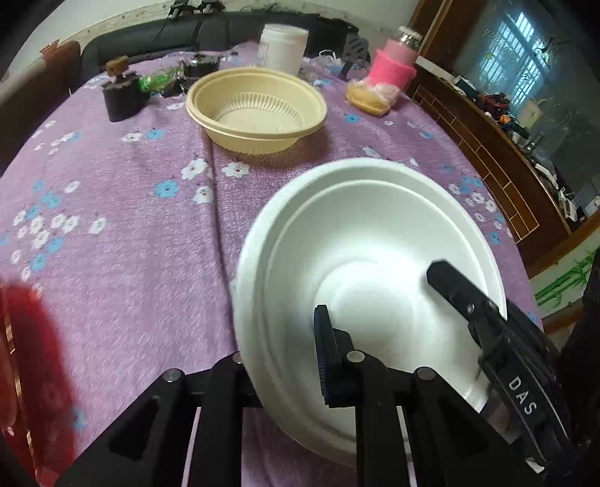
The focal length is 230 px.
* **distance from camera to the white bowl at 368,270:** 148 mm
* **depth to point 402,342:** 134 mm
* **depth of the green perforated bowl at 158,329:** green perforated bowl not visible
